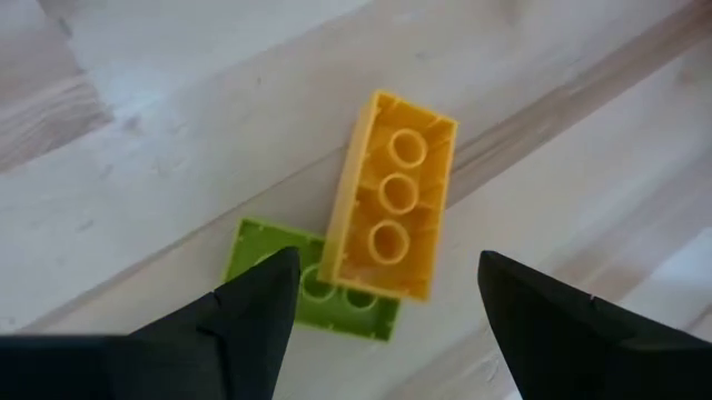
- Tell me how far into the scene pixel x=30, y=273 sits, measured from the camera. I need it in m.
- 0.112 m
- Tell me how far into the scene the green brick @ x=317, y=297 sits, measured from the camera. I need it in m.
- 0.124 m
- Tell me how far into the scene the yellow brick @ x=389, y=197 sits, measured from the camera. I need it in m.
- 0.118 m
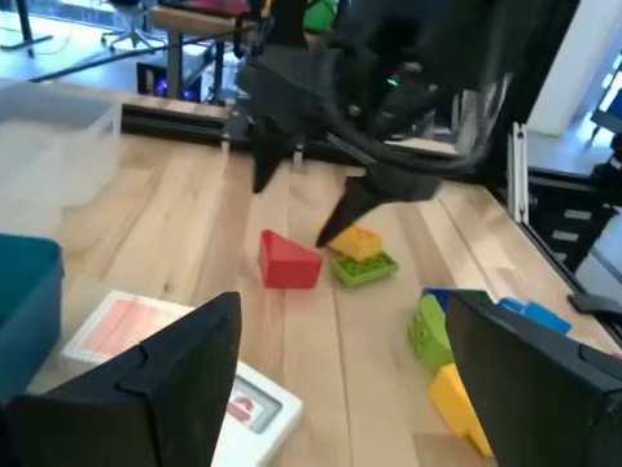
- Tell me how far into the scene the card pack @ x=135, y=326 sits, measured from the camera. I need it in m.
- 0.293 m
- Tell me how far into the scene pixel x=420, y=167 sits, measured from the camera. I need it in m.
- 0.272 m
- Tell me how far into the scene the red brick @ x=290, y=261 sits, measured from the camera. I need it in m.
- 0.368 m
